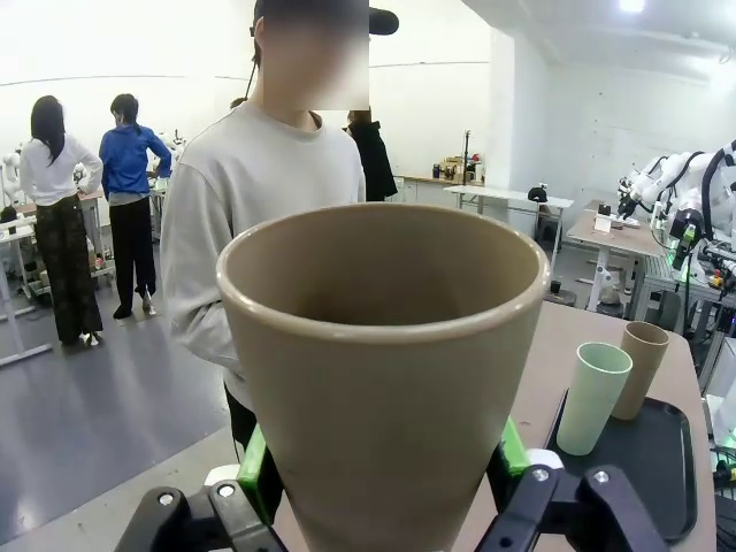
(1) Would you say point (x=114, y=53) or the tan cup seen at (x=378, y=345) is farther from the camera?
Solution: Point (x=114, y=53)
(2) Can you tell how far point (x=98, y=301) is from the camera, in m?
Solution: 3.140 m
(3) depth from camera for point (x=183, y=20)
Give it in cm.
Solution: 491.0 cm
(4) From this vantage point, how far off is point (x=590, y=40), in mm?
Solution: 3492 mm
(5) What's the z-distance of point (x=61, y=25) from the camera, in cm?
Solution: 350.6 cm
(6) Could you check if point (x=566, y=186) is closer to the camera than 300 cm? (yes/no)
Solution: No
